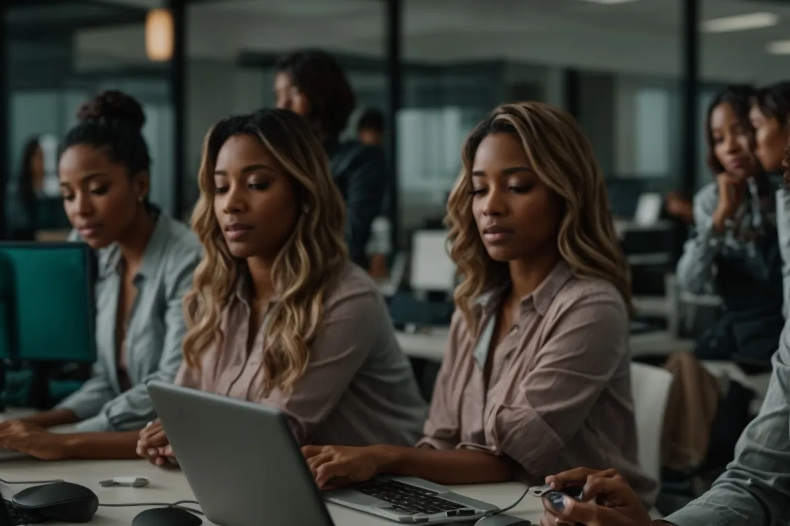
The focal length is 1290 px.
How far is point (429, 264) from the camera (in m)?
5.73
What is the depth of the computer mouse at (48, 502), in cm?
196.3
